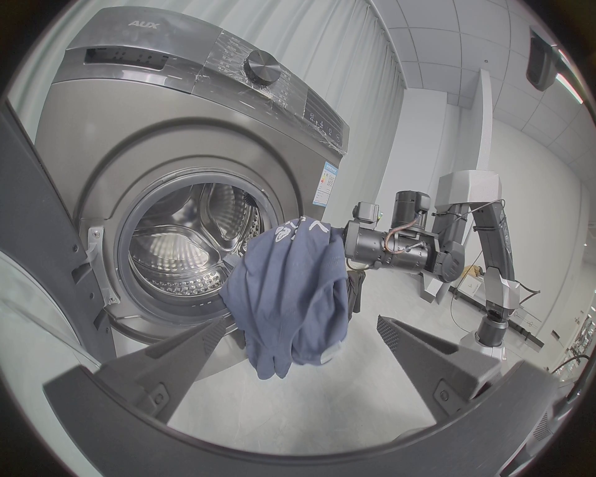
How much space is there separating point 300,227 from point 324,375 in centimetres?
64.3

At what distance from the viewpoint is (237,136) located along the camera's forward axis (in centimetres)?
21.1

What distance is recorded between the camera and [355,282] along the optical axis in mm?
647

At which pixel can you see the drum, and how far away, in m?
[187, 242], 0.487 m

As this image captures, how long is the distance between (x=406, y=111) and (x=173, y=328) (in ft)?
10.766

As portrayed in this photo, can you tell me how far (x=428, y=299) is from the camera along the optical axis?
1.391 metres

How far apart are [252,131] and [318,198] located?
9.10 inches

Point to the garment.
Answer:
(289, 293)

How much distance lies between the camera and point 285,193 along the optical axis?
329 millimetres

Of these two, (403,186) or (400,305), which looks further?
(403,186)

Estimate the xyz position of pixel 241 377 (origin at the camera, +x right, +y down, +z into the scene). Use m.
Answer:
(-0.197, 0.484, 0.427)

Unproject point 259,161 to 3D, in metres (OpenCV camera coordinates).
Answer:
(-0.066, -0.131, 0.259)

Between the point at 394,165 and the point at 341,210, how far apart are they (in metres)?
1.319

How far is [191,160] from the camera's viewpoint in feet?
0.609

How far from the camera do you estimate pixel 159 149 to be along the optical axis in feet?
0.487

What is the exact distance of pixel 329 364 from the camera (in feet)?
1.873

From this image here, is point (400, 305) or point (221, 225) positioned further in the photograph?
point (400, 305)

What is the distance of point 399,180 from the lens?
2.053 metres

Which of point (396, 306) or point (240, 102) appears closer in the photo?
point (240, 102)
